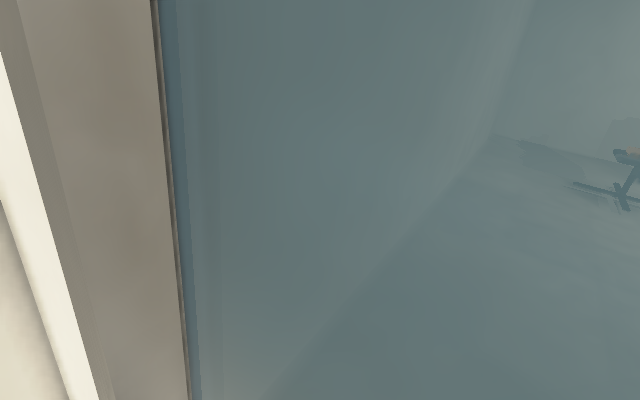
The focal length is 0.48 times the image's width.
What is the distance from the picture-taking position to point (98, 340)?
21.8 centimetres

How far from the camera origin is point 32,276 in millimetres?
492

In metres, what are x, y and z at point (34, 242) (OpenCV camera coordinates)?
(-0.353, 0.053, 0.431)

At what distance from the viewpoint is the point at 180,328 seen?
0.897 ft

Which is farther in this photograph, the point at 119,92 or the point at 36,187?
the point at 36,187

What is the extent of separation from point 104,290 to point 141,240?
3.4cm

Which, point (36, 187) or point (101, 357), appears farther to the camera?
point (36, 187)

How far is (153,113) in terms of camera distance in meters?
0.193

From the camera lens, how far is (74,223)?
17.7cm

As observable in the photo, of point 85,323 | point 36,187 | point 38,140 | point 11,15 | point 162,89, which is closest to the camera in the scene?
point 11,15

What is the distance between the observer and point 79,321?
0.226 metres

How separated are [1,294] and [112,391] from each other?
0.394 metres

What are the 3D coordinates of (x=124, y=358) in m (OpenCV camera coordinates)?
(-0.132, 0.107, 0.235)

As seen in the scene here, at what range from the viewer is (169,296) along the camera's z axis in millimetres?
251

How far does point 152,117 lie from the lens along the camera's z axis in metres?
0.193

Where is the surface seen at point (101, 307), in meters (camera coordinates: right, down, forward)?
(-0.130, 0.064, 0.207)

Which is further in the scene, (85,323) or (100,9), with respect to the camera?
(85,323)

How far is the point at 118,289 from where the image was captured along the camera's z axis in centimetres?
21.3

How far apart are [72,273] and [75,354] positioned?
412mm

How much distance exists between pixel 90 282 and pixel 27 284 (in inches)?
17.51

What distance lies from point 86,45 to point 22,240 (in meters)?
0.435

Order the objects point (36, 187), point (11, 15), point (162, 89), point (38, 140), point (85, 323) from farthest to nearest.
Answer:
point (36, 187), point (85, 323), point (162, 89), point (38, 140), point (11, 15)

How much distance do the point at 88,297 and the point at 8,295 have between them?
17.19 inches
